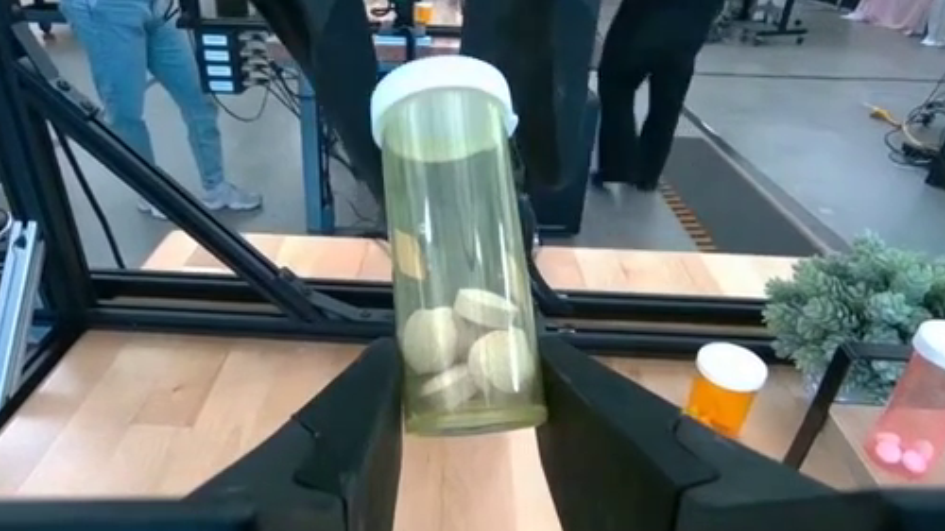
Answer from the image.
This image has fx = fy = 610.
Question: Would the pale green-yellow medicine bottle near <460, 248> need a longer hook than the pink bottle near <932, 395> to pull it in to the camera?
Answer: No.

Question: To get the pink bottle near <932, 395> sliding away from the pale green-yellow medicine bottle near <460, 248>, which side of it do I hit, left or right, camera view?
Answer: Left.

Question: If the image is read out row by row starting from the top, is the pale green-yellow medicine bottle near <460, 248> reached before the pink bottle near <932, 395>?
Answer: Yes.

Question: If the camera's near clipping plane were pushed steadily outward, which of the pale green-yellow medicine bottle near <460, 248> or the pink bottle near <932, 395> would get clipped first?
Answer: The pale green-yellow medicine bottle.

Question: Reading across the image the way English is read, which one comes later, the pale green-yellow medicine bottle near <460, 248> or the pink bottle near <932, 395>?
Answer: The pink bottle.

